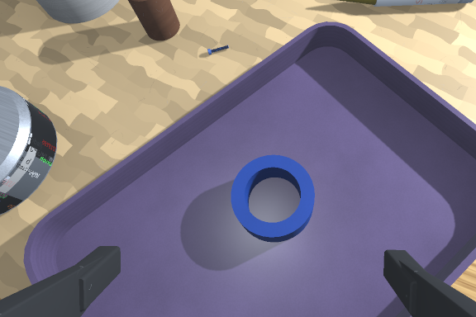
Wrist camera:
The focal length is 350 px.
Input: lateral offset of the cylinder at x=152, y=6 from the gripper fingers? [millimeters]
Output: 77 millimeters left.
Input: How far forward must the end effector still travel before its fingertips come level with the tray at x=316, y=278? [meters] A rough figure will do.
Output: About 0.06 meters along the axis.
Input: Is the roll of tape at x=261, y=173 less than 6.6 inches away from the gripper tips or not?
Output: Yep.
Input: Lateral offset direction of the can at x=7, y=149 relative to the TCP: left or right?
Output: The can at x=7, y=149? left.
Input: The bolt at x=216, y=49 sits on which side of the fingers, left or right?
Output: It's left for the bolt at x=216, y=49.
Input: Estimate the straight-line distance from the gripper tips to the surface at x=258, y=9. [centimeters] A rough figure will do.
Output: About 21 centimeters.
